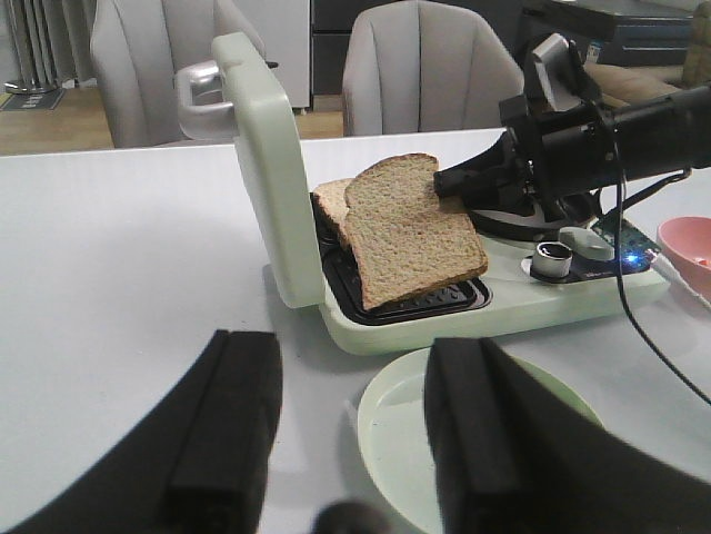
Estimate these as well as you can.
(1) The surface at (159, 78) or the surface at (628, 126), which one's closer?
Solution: the surface at (628, 126)
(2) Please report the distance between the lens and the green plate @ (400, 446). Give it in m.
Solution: approximately 0.402 m
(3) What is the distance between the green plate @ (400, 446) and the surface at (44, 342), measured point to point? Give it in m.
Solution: approximately 0.322 m
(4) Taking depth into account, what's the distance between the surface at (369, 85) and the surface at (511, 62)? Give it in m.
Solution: approximately 0.366 m
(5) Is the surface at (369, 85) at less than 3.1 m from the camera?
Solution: yes
